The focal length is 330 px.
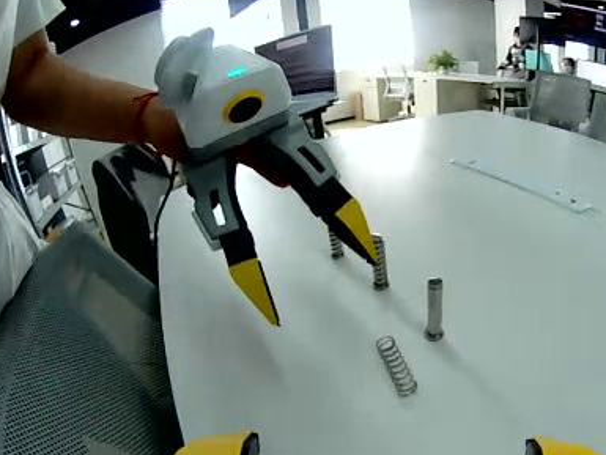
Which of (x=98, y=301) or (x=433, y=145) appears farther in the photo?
(x=433, y=145)

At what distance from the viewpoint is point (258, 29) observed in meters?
3.64

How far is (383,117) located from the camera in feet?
14.42

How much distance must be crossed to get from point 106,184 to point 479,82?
3.45 meters

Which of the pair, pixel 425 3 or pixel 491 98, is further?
pixel 425 3

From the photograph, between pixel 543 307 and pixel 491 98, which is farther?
pixel 491 98

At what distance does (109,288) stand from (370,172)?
0.48 m

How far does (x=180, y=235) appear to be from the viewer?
557 mm

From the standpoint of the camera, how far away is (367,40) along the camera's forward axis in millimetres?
4205

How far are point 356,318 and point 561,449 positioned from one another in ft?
0.76

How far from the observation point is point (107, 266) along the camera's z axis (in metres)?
0.38

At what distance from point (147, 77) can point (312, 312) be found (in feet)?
13.83

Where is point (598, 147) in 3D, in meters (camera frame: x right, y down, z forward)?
(0.798, -0.275, 0.644)

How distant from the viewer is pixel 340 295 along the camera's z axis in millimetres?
324

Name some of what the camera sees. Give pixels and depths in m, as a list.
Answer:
- bare pin [435,307]: 0.231 m
- loose spring [397,364]: 0.229 m

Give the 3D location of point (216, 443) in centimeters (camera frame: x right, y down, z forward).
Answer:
(-3.2, 6.5, 8.8)

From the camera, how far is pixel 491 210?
1.359 feet

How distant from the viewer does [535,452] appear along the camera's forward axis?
66mm
